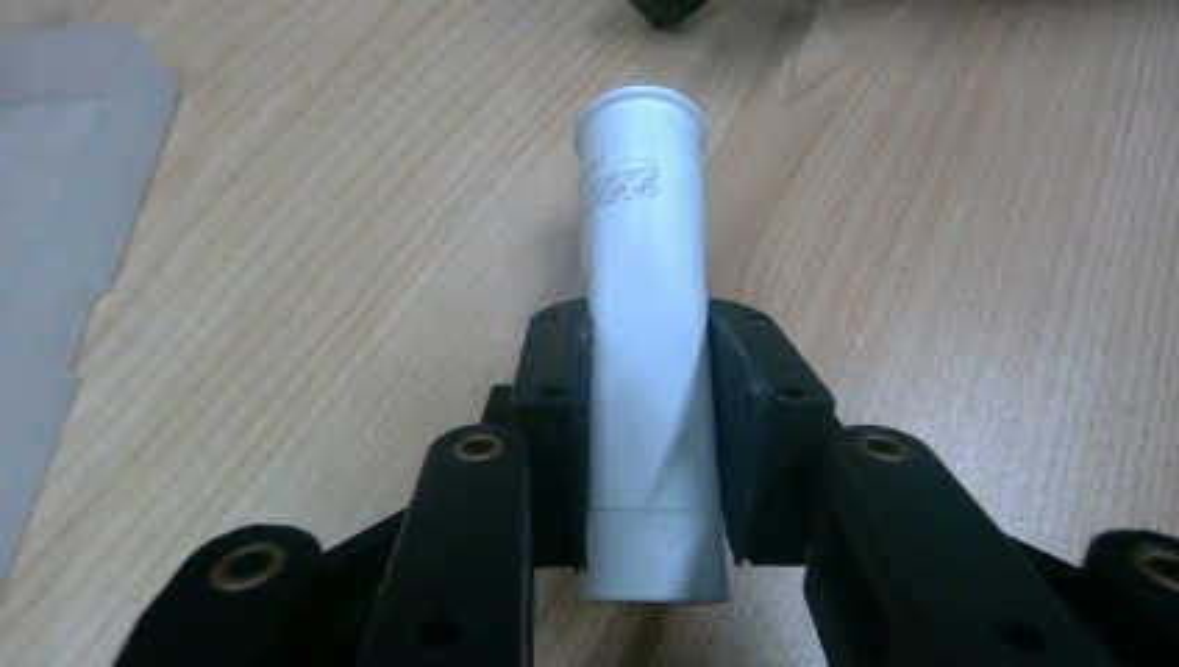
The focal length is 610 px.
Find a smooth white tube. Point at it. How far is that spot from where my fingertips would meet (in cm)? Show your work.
Where the fingertips would meet: at (641, 374), depth ≈ 11.4 cm
Smooth white tube: at (643, 334), depth ≈ 9.5 cm
Ahead = object depth − fingertip depth = 9.5 − 11.4 = -1.9 cm
Right of the fingertips ≈ -0.1 cm
Down from the fingertips ≈ -0.7 cm
Total distance = √(ahead² + right² + down²) = √((-1.9)² + (-0.1)² + (-0.7)²) = 2.0 cm
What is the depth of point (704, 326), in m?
0.099
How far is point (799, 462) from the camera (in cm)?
7.6
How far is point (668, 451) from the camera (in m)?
0.089
